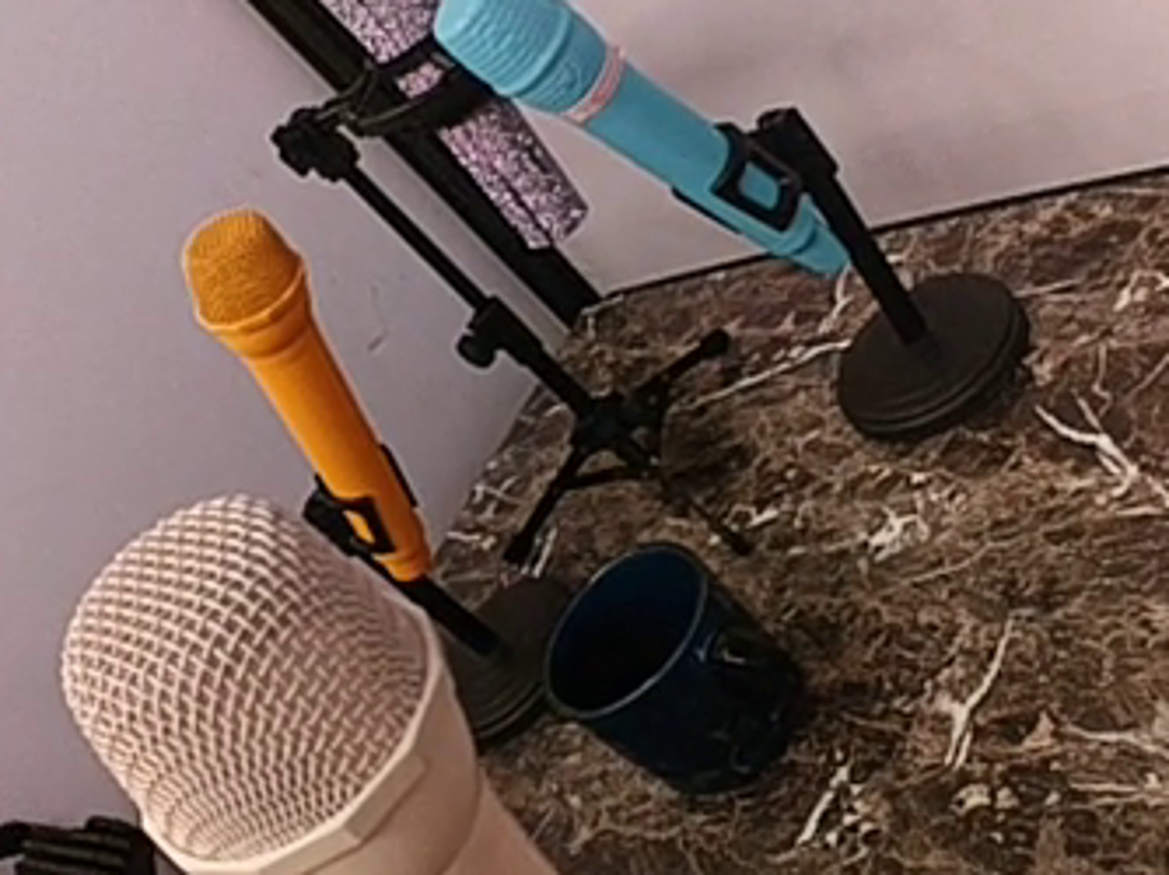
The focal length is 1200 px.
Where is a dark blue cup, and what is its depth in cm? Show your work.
Location: (708, 712)
Opposite edges: (581, 590), (762, 771)
Apparent span = sqrt((762 - 581)^2 + (771 - 590)^2) = 256 px
Physical span ≈ 11.5 cm
Depth = focal length * physical span / apparent span = 1200 * 11.5 / 256 = 53.9 cm
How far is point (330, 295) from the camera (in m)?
0.861
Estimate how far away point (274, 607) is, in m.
0.142
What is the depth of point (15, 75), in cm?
69.1
